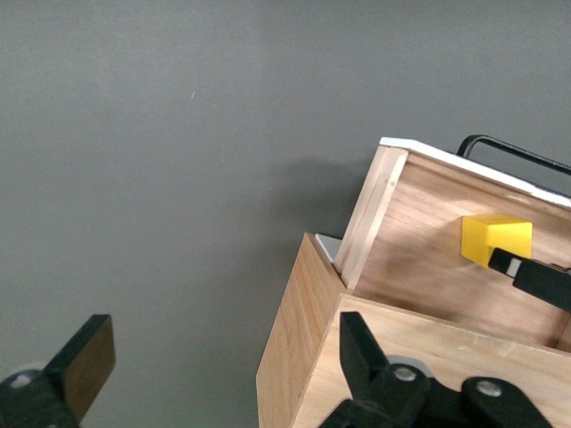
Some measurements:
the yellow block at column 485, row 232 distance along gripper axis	25.0 cm
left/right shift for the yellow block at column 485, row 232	Right by 25.8 cm
